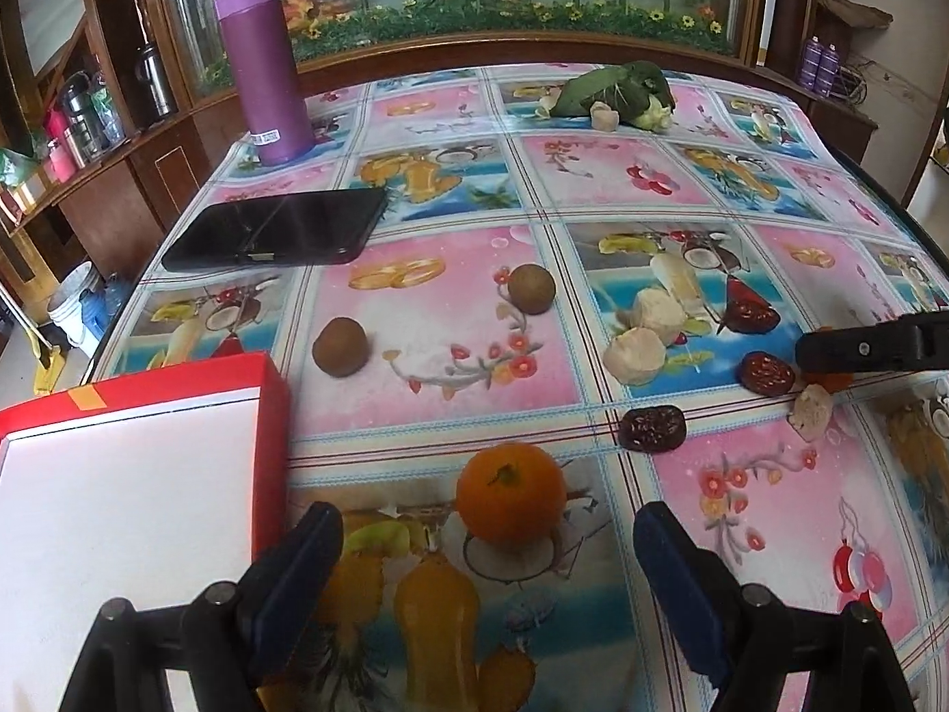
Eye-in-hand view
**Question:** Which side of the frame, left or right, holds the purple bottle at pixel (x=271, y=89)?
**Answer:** left

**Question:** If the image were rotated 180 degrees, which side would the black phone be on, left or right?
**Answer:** right

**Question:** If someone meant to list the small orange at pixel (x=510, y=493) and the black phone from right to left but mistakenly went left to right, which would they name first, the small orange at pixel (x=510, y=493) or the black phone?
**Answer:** the black phone

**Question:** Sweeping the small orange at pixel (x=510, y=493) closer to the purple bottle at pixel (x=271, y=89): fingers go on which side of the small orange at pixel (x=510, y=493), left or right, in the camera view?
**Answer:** right

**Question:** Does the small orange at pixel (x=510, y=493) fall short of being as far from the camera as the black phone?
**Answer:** yes

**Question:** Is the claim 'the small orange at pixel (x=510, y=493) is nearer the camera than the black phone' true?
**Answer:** yes

